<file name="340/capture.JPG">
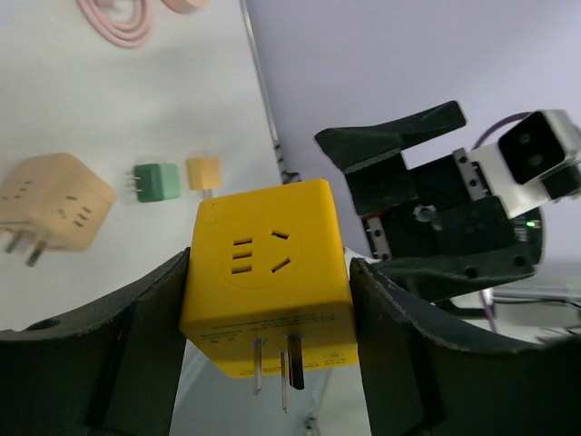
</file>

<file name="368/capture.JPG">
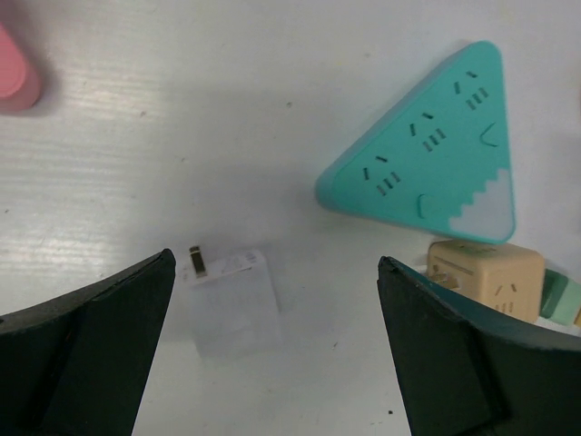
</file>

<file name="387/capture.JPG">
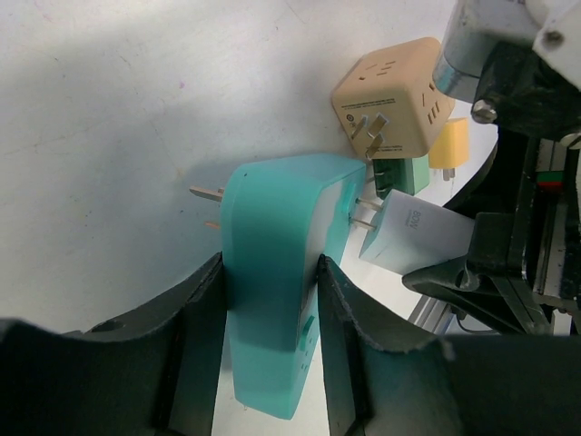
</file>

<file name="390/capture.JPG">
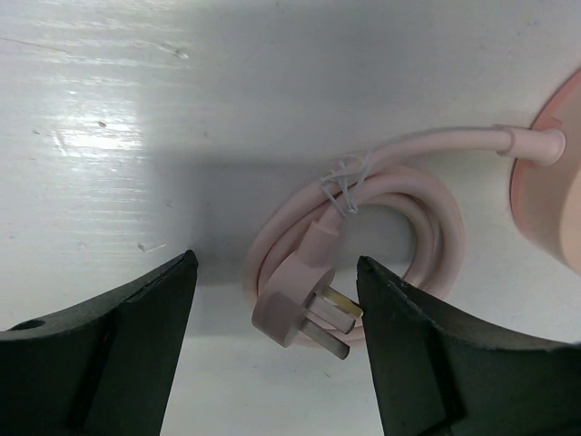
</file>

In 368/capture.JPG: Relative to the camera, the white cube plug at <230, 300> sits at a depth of 8.2 inches.
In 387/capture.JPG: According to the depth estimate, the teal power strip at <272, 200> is 4.6 inches from the camera.
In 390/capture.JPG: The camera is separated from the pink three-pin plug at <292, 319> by 4.8 inches.
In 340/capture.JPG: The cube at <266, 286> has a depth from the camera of 4.7 inches.
